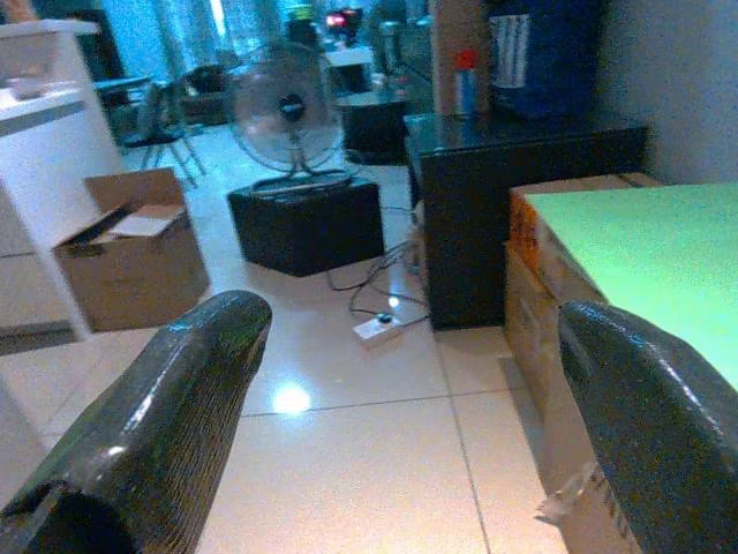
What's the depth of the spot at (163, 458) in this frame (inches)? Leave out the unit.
2.4

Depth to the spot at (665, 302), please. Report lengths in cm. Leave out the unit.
48.2

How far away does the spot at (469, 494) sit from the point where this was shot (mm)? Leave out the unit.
894

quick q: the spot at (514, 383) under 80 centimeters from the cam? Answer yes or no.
No.

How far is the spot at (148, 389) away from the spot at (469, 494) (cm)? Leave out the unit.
94.3

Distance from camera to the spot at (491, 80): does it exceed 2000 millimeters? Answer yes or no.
No.

